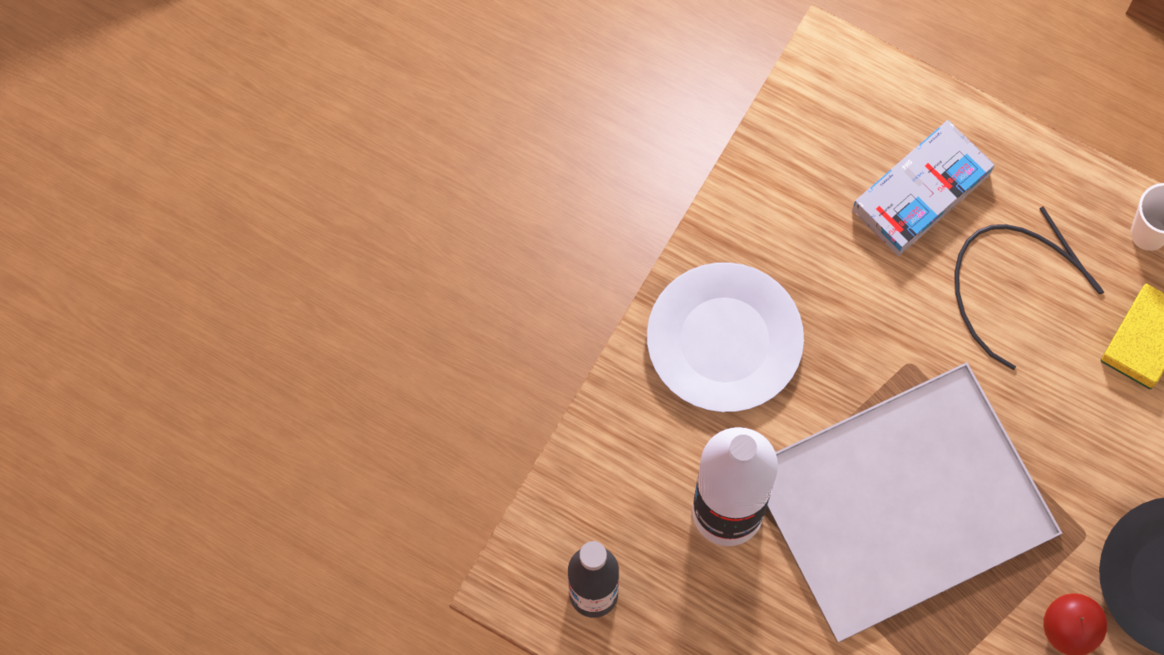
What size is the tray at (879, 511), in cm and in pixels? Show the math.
Physical size ≈ 31.0 cm
Edge pixels: (792, 554), (1013, 447)
Size in pixels = sqrt((1013 - 792)^2 + (554 - 447)^2) = 246 px
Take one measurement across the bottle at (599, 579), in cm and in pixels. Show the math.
Physical size ≈ 5.8 cm
Edge pixels: (568, 579), (618, 579)
Size in pixels = 618 - 568 = 50 px
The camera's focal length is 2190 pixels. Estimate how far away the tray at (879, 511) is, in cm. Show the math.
Distance from the camera = focal length * physical size / size in pixels = 2190 * 31.0 / 246 = 276.0 cm
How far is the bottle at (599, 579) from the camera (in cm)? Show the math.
Distance from the camera = focal length * physical size / size in pixels = 2190 * 5.8 / 50 = 254.0 cm
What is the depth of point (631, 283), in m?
3.808
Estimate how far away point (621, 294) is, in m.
3.801
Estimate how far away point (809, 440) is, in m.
2.735
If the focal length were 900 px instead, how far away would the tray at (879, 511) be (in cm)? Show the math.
Distance from the camera = focal length * physical size / size in pixels = 900 * 31.0 / 246 = 113.4 cm
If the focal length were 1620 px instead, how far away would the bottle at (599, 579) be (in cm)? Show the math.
Distance from the camera = focal length * physical size / size in pixels = 1620 * 5.8 / 50 = 187.9 cm
